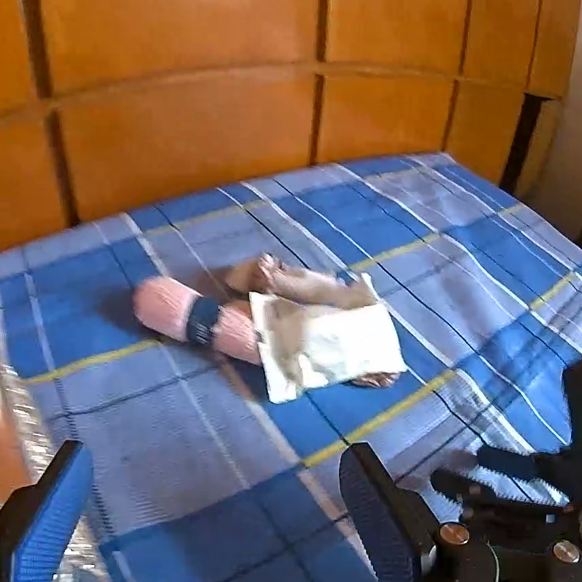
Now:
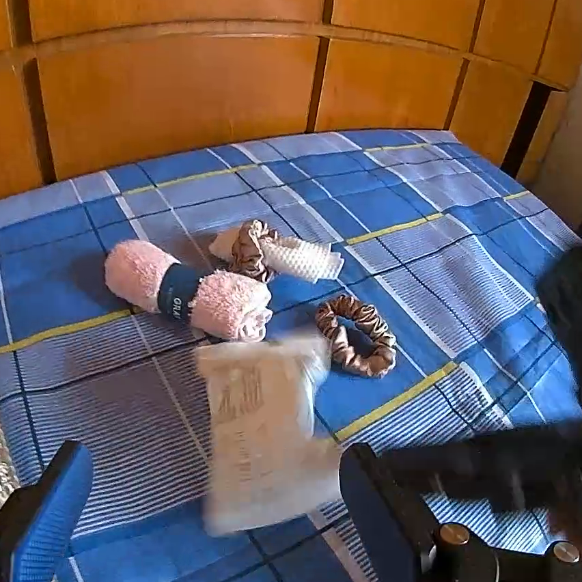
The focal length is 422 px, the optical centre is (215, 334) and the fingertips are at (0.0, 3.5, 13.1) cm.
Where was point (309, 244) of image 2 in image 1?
[316, 273]
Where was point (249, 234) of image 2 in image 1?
[260, 267]
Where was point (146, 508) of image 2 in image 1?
[184, 507]
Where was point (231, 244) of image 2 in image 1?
[245, 276]
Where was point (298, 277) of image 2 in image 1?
[306, 303]
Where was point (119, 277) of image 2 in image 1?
[148, 310]
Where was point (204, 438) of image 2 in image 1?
[230, 447]
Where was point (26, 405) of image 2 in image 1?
[71, 423]
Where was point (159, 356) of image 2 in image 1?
[187, 378]
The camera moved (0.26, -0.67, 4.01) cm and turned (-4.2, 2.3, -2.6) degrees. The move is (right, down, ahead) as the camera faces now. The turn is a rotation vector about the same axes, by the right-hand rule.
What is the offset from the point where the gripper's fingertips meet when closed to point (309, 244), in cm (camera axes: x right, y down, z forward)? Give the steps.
In image 1: (316, 273)
Lens distortion: small
Corrected for the turn = (316, 273) rotated by (4.2, -2.3, 2.6) degrees = (303, 246)
Disparity in x = 303 - 309 = -6 px, too small to triangulate
Depth by eye ≈ 32.5 cm
Right of the camera ≈ 7.6 cm
Down from the camera ≈ -7.1 cm
Offset = (right, down, depth) - fingertips = (7.6, -7.1, 32.5) - (0.0, 3.5, 13.1) = (7.6, -10.6, 19.4) cm
Between the fingers? no
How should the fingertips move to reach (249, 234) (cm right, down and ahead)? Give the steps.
In image 1: (260, 267)
Lens distortion: small
Corrected for the turn = (260, 267) rotated by (4.2, -2.3, 2.6) degrees = (247, 237)
Disparity in y = 237 - 234 = 3 px, too small to triangulate
Depth by eye ≈ 32.0 cm
Right of the camera ≈ 2.7 cm
Down from the camera ≈ -7.7 cm
Offset = (right, down, depth) - fingertips = (2.7, -7.7, 32.0) - (0.0, 3.5, 13.1) = (2.7, -11.2, 18.9) cm
Between the fingers? no
